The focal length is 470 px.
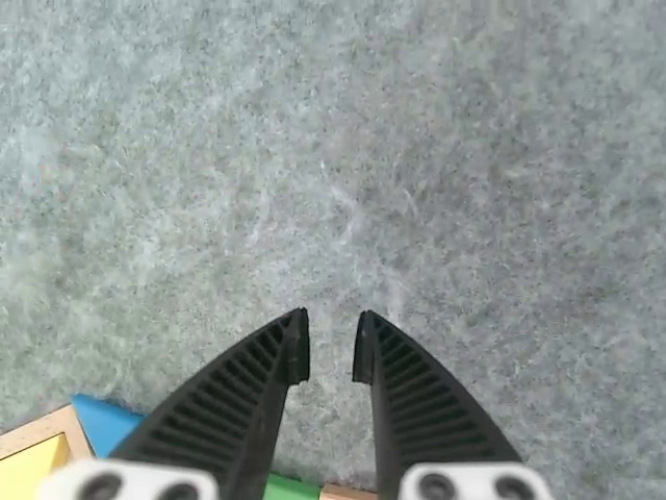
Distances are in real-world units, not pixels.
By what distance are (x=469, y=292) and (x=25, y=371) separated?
0.21 meters

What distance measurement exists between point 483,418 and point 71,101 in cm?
22.3

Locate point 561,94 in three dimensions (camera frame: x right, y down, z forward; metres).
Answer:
(0.075, -0.054, 0.163)

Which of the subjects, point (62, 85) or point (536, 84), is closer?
point (536, 84)

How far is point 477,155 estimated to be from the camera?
170mm

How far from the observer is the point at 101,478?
0.239 ft

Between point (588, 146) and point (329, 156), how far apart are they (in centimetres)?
9.2

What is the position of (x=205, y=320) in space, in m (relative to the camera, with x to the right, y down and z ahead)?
(-0.059, 0.030, 0.199)

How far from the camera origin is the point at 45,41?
0.22m

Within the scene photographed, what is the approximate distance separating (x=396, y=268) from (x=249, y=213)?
0.214 ft

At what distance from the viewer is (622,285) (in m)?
0.16

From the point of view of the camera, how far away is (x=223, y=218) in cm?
19.7

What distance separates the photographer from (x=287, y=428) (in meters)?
0.19

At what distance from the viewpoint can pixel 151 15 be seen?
0.21 m

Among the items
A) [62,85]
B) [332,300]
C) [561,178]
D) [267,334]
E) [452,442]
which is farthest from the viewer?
[62,85]

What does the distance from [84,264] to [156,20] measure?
0.371 ft

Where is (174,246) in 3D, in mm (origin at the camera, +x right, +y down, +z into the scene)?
(-73, -2, 203)

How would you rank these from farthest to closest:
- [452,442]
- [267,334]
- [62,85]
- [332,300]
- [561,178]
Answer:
[62,85] > [332,300] > [561,178] > [267,334] > [452,442]

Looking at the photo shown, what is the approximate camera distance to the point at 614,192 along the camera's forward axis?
0.522 feet

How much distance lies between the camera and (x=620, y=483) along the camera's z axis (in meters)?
0.16

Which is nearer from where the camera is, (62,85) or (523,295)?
(523,295)

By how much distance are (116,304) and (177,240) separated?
42mm

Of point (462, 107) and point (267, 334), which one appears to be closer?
point (267, 334)
